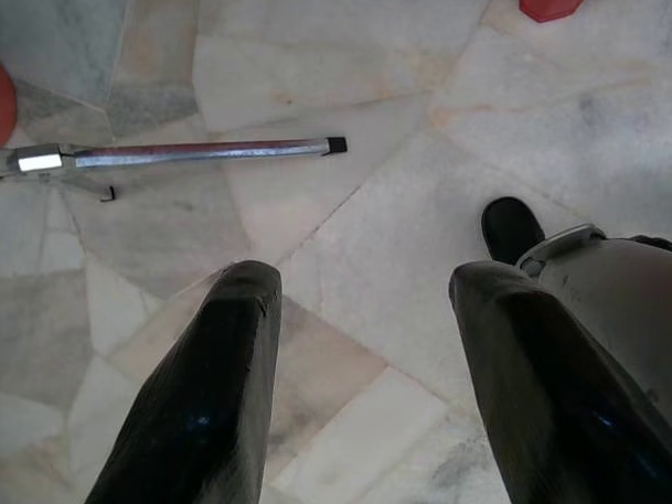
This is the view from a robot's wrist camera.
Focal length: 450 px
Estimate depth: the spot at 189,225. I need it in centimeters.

The camera is 71.0 centimeters from the spot at 189,225.

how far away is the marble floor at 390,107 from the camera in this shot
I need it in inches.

24.4 inches.

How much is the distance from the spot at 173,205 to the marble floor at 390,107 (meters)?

I'd say 0.368 meters.

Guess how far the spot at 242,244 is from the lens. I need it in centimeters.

I'd say 69.3 centimeters.

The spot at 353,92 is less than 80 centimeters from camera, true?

Yes.

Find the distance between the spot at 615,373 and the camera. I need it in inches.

Its depth is about 2.4 inches.

